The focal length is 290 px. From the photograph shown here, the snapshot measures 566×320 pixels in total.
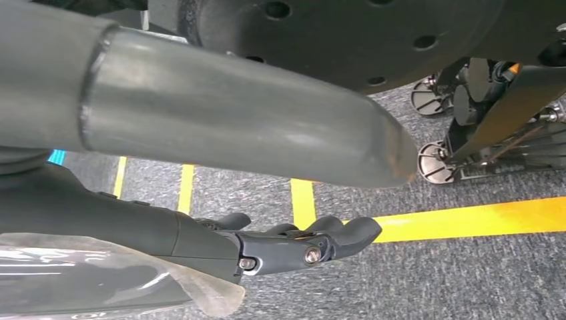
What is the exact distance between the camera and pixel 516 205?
0.328m

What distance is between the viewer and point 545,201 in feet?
1.036

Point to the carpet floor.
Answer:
(434, 281)
